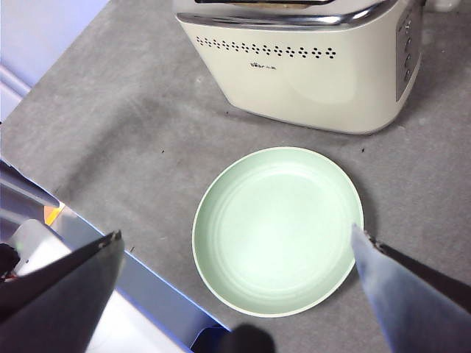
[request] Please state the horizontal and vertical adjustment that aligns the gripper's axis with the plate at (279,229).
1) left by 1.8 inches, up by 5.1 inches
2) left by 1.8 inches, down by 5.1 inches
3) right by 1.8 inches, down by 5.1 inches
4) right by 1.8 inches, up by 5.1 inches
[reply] 3) right by 1.8 inches, down by 5.1 inches
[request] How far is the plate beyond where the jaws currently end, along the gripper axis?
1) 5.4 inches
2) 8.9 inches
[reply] 2) 8.9 inches
